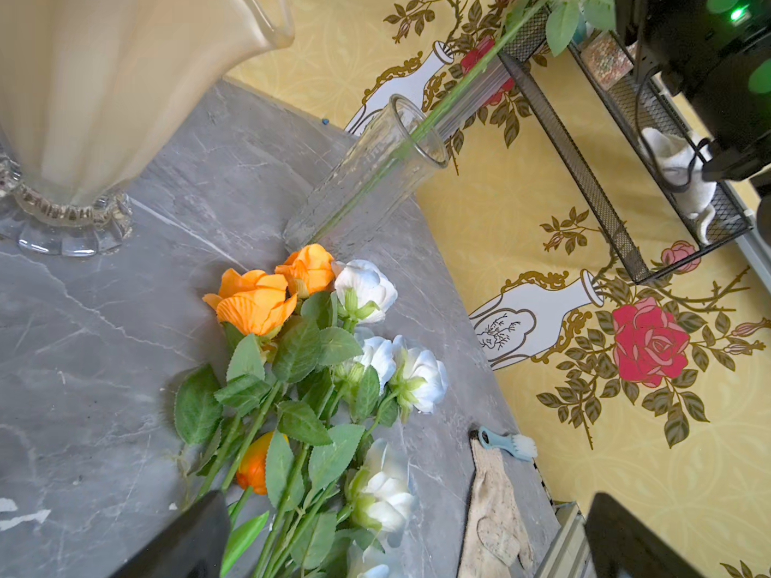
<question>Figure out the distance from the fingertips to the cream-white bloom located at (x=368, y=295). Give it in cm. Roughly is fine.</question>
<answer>approximately 29 centimeters</answer>
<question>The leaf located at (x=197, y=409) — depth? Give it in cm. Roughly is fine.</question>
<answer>approximately 27 centimeters</answer>
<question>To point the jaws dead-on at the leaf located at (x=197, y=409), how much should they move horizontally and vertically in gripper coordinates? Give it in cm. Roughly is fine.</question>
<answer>15 centimeters to the left, then 10 centimeters down</answer>
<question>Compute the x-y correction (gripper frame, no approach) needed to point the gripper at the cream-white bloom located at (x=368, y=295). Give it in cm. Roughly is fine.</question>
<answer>3 centimeters to the left, then 7 centimeters down</answer>
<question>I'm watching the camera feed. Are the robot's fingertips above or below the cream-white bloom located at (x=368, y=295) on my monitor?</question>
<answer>below</answer>
